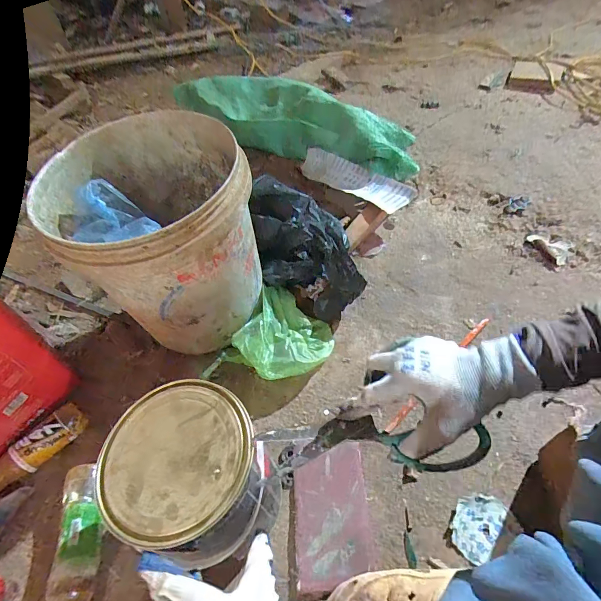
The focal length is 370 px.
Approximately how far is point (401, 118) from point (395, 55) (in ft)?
1.308

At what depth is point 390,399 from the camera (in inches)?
14.14

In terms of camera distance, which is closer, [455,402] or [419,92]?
[455,402]

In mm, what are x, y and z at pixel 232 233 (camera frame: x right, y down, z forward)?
(-100, -99, 545)

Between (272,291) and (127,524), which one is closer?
(127,524)

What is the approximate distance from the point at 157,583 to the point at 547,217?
1000mm

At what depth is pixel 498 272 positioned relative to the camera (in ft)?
2.595

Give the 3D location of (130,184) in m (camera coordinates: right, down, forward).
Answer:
(-0.312, -0.213, 0.682)

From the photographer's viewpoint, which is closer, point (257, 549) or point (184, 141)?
point (257, 549)

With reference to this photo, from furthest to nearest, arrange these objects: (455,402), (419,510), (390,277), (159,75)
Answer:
(159,75) > (390,277) > (419,510) > (455,402)

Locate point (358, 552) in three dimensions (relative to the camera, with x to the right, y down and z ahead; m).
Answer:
(0.079, 0.343, 0.507)

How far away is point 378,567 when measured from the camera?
0.496 meters

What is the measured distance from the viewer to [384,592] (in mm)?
432

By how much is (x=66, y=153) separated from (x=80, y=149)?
2.6 centimetres

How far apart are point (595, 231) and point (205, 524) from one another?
95.9cm

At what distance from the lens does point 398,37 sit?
1.614 meters

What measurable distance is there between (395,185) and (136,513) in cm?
82.8

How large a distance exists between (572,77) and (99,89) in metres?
1.776

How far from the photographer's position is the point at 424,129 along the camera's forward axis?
1155 mm

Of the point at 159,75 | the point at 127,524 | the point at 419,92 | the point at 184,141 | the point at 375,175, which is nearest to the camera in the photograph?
the point at 127,524

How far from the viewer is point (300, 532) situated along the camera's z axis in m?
0.517

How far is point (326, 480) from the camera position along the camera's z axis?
0.560 metres

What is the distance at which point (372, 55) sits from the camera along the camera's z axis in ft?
4.852
